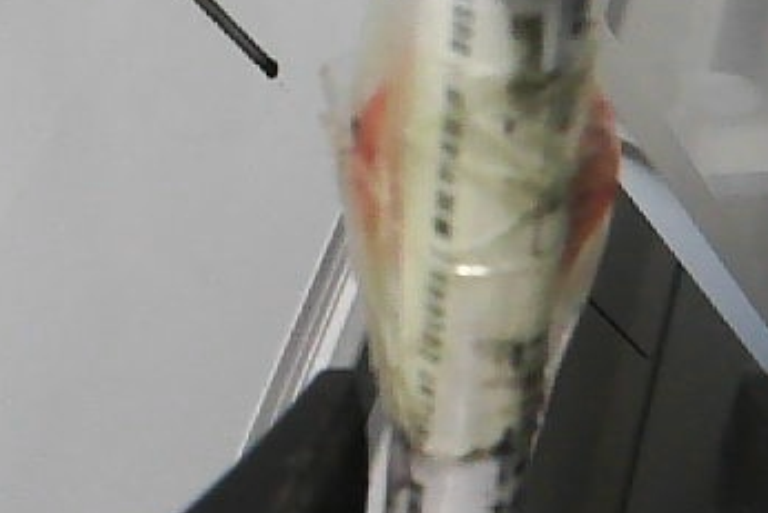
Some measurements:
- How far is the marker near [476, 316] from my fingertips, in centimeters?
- 2.3 centimeters from the fingertips.
